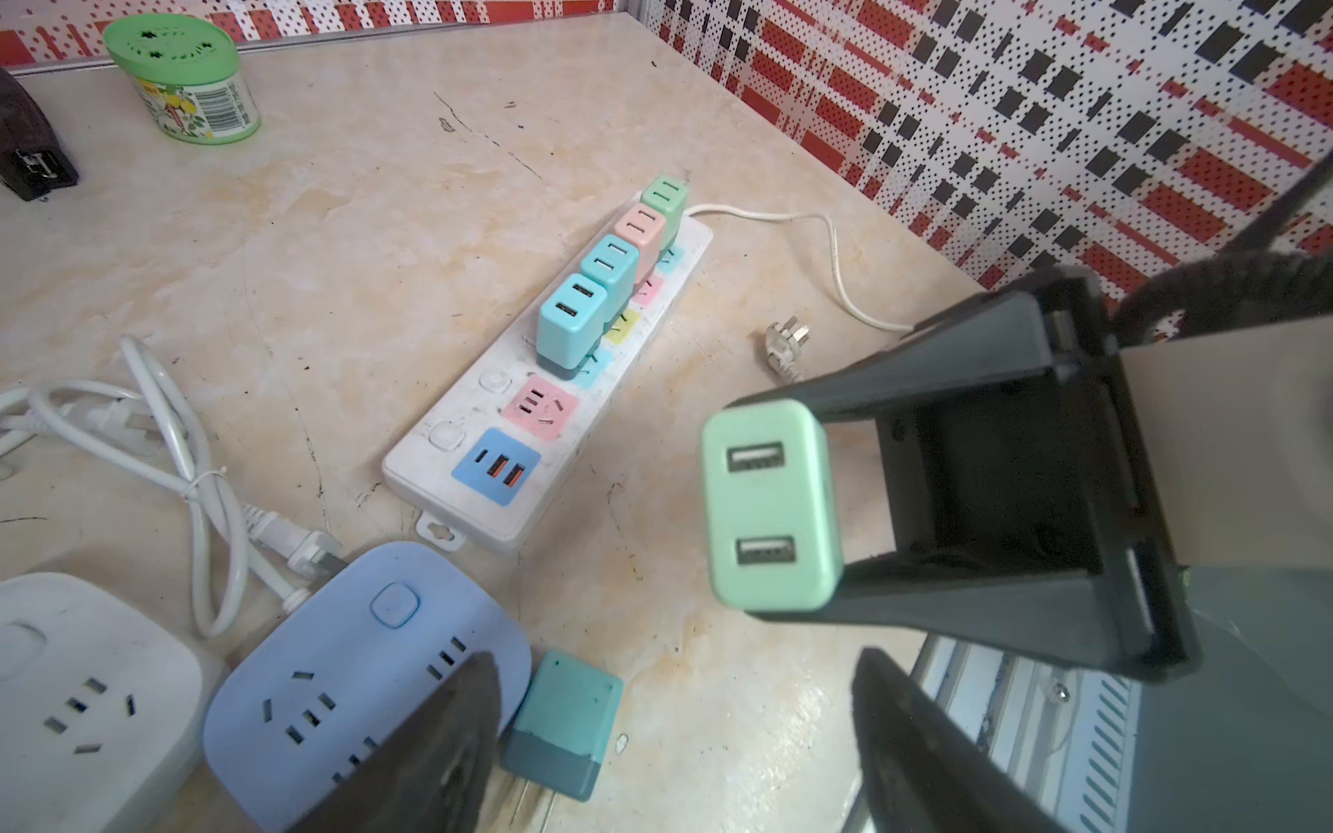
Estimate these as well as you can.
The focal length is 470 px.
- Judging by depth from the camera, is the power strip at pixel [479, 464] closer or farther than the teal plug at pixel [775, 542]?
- farther
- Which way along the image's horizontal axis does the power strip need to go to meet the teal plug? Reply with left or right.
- right
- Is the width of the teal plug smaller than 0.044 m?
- yes
